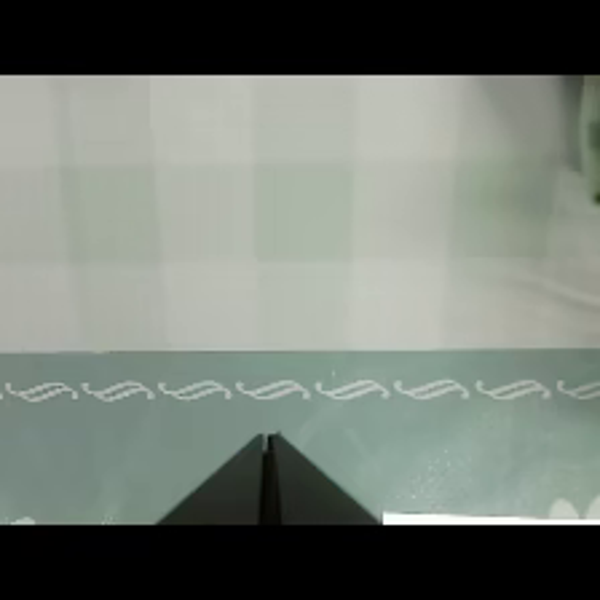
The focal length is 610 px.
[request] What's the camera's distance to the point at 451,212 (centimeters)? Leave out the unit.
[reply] 25.9
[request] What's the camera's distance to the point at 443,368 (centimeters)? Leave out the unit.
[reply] 28.3
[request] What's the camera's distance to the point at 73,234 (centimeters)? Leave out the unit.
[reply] 26.7
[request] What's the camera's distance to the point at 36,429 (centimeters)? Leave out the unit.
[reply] 29.9
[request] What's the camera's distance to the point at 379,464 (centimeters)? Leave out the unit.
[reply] 30.0
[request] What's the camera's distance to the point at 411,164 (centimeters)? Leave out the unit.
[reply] 25.3
